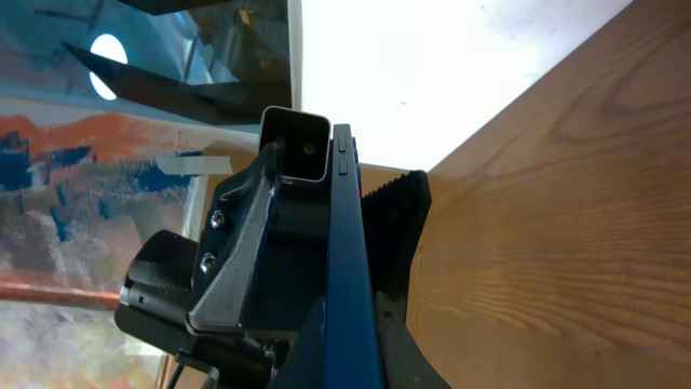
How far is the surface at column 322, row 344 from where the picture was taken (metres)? 0.069 meters
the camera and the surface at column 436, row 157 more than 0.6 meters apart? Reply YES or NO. YES
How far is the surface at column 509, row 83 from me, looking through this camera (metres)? 0.521 meters
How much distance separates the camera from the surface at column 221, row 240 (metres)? 0.152 meters
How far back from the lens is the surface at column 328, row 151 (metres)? 0.208 meters
